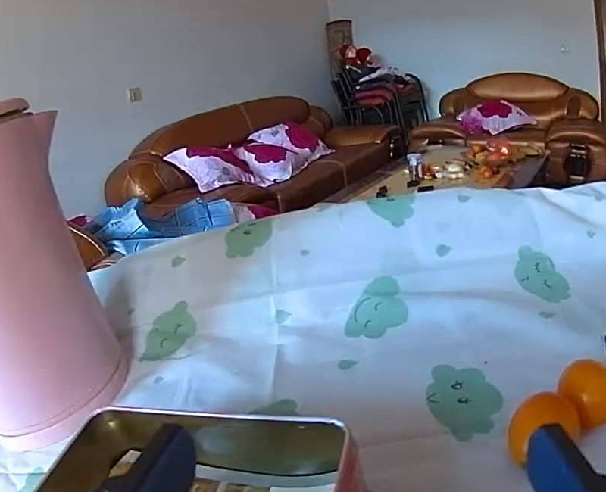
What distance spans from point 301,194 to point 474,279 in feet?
7.11

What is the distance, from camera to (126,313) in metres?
0.40

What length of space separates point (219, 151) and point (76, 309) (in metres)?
2.35

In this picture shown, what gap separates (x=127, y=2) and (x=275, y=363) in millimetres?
3037

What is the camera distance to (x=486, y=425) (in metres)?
0.22

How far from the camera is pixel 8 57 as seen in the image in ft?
6.52

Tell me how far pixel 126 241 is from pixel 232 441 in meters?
1.19

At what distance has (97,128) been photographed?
2.52 metres

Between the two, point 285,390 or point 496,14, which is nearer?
point 285,390

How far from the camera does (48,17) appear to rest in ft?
7.03

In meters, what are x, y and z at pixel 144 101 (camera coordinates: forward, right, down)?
(2.787, -1.036, -0.951)

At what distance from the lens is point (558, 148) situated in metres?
2.79

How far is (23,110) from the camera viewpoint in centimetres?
27.3

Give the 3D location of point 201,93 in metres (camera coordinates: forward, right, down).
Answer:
(3.184, -0.744, -1.109)

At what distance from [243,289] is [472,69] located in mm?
4208

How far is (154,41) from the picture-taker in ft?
9.19

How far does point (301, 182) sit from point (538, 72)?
260.6 cm

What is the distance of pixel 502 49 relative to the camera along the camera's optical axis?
3.68m

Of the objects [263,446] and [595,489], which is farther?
[263,446]

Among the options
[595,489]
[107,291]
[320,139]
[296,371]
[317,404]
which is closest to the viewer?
[595,489]

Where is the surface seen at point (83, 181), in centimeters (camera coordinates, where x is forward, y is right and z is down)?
(247.4, -127.8, -40.2)

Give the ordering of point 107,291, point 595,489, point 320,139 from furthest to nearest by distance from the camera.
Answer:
point 320,139 → point 107,291 → point 595,489
